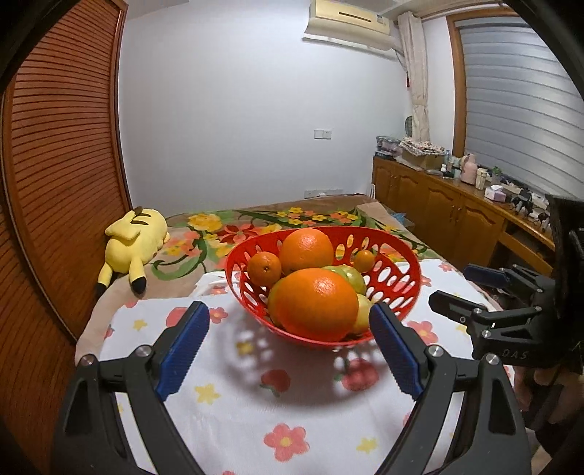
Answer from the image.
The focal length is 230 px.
Q1. Looking at this photo, is the red perforated basket at (398, 289) farther from the camera than the white flowered cloth at (256, 402)?
A1. yes

Q2. Next, the distance between the wooden sideboard at (456, 219) and the yellow plush toy at (133, 240). I need it in inches.
A2. 72.1 inches

Q3. The wooden sideboard at (456, 219) is how far from the camera (inches)?
A3. 48.3 inches

